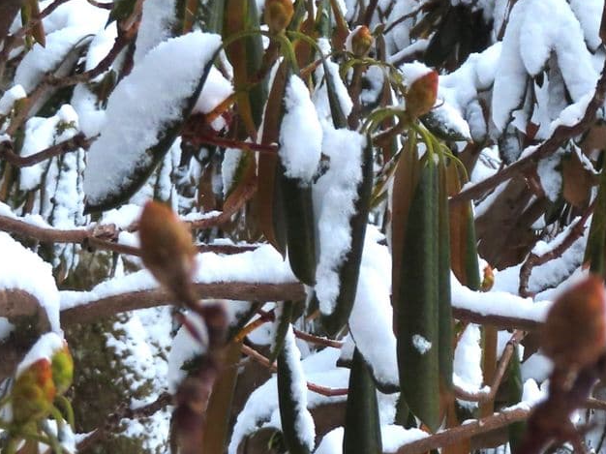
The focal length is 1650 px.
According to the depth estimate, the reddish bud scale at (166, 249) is 43.7 cm from the camera.
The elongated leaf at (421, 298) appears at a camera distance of 83.4 cm.
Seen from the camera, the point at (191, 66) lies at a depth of 83.5 cm.
